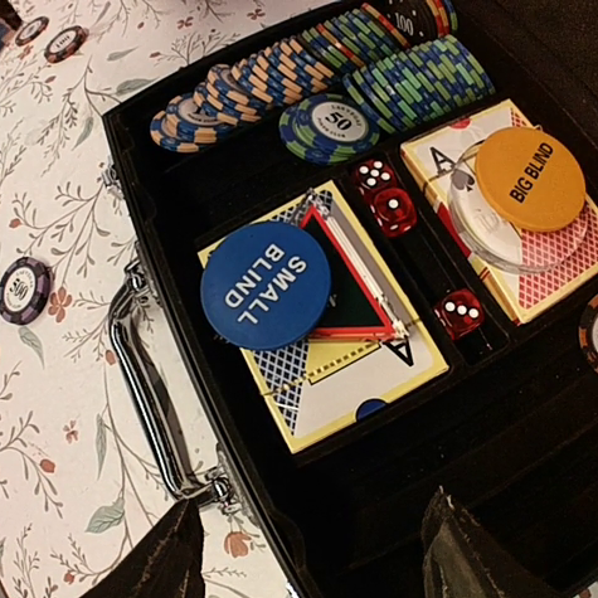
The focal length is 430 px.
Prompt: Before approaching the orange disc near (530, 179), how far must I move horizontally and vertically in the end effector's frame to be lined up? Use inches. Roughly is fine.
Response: Right: 3in, up: 3in.

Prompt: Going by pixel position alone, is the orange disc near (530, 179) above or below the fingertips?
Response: Above.

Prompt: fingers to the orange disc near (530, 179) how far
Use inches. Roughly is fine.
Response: About 6in.

